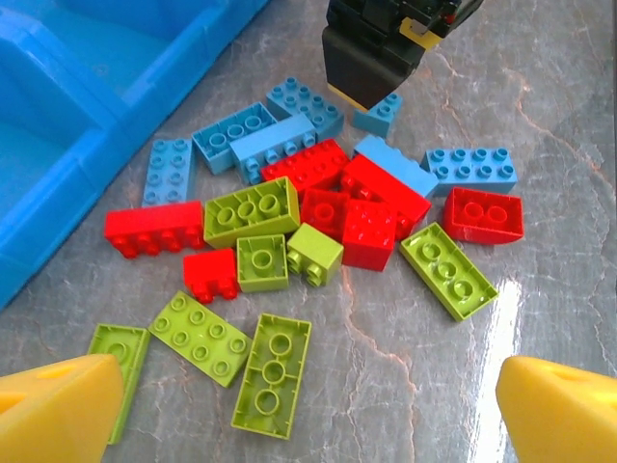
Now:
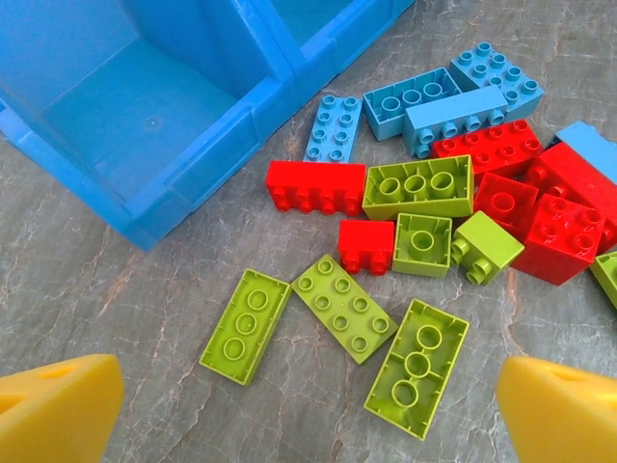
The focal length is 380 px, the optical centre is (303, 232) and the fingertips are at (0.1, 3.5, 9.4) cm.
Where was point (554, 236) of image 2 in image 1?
[361, 233]
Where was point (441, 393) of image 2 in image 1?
[296, 391]
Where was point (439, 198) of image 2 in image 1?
[268, 218]
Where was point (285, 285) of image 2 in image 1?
[142, 330]
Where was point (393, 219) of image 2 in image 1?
[234, 245]
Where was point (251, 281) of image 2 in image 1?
[105, 335]
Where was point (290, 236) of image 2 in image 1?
[143, 281]
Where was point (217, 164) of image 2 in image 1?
[52, 221]
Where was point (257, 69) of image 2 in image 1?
[79, 121]
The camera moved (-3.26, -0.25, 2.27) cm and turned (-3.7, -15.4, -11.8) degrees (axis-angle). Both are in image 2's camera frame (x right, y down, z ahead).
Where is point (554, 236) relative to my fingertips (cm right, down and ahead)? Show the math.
Same point in image 1: (361, 233)
Lens distortion: small
Corrected for the turn = (361, 233) rotated by (3.7, 15.4, 11.8) degrees = (473, 232)
Shift in x = 473 - 554 = -81 px
Pixels from centre = 473 - 303 = 170 px
Depth = (focal length * move right - pixels from centre * move ahead) / shift = (380 * (-3.26) - 170 * 2.27) / (-81) = (-1238.8 - 385.9) / (-81) = -1624.7 / (-81) = 20.1 cm
Right of the camera = (x - centre x) * depth / focal length = (554 - 303) * 20.1 / 380 = 13.3 cm
Down from the camera = (y - centre y) * depth / focal length = (236 - 232) * 20.1 / 380 = 0.2 cm
Offset = (right, down, depth) - fingertips = (13.3, 0.2, 20.1) - (0.1, 3.5, 9.4) = (13.2, -3.3, 10.7) cm
Between the fingers? no
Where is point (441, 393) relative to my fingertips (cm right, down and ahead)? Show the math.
Same point in image 1: (296, 391)
Lens distortion: small
Corrected for the turn = (296, 391) rotated by (3.7, 15.4, 11.8) degrees = (368, 372)
Shift in x = 368 - 441 = -73 px
Pixels from centre = 368 - 303 = 65 px
Depth = (focal length * move right - pixels from centre * move ahead) / shift = (380 * (-3.26) - 65 * 2.27) / (-73) = (-1238.8 - 147.55) / (-73) = -1386.35 / (-73) = 19.0 cm
Right of the camera = (x - centre x) * depth / focal length = (441 - 303) * 19.0 / 380 = 6.9 cm
Down from the camera = (y - centre y) * depth / focal length = (393 - 232) * 19.0 / 380 = 8.1 cm
Offset = (right, down, depth) - fingertips = (6.9, 8.1, 19.0) - (0.1, 3.5, 9.4) = (6.8, 4.6, 9.6) cm
Between the fingers? no
